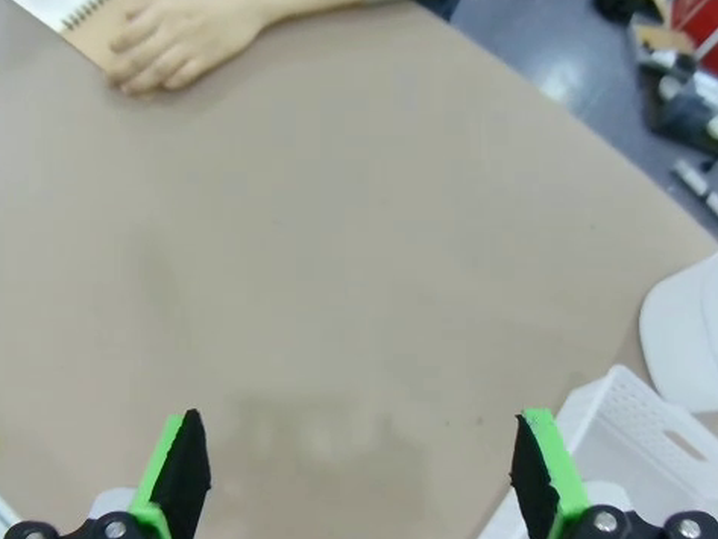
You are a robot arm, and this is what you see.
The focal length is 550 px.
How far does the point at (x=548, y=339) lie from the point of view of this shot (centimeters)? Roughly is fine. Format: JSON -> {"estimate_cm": 44}
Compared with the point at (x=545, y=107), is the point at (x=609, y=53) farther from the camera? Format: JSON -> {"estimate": true}
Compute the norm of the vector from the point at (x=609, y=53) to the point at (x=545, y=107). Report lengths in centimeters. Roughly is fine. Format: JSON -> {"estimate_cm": 155}
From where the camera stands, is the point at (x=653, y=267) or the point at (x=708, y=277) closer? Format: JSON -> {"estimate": "point at (x=708, y=277)"}
